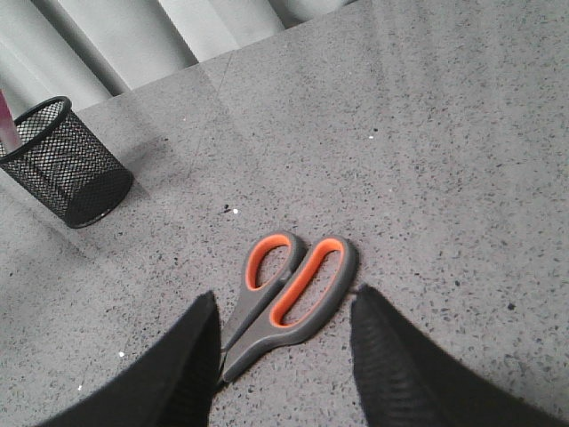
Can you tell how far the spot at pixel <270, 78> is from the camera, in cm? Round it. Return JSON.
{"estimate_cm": 47}
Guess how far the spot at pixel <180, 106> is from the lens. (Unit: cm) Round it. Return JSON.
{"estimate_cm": 53}
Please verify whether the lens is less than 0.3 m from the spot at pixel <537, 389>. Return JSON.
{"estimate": true}
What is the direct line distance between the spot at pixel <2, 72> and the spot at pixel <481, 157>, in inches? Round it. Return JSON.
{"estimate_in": 27}
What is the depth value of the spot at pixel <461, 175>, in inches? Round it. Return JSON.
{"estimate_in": 11}
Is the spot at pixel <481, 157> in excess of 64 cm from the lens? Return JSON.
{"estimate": false}
